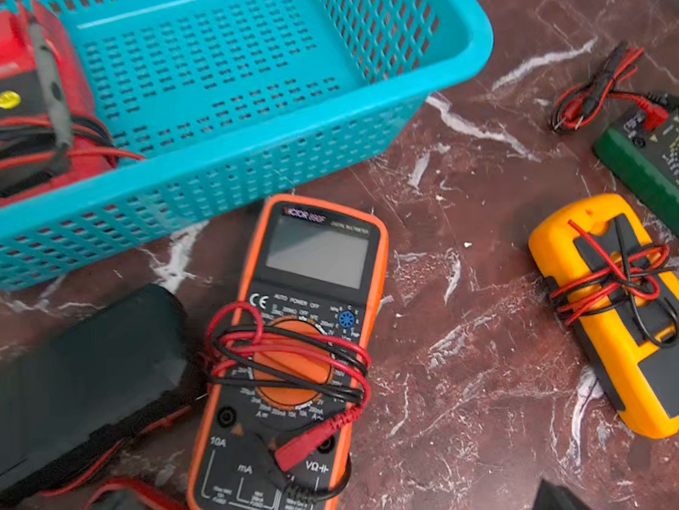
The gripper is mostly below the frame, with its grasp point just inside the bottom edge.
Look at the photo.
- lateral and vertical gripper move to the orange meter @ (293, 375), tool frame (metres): left 0.02, down 0.05
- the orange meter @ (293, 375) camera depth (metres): 0.21
